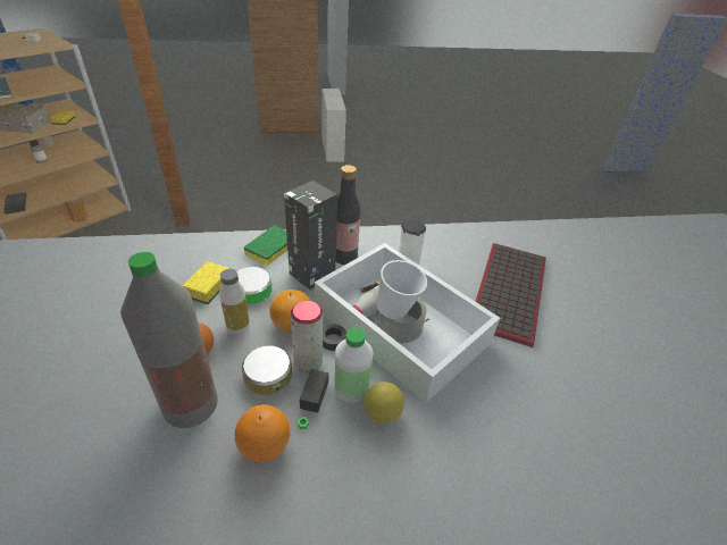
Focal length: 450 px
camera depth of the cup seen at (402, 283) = 86.8 cm
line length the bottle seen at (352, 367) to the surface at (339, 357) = 2.8 cm
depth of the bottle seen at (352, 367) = 70.5 cm
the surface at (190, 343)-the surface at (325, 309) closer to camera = the surface at (190, 343)
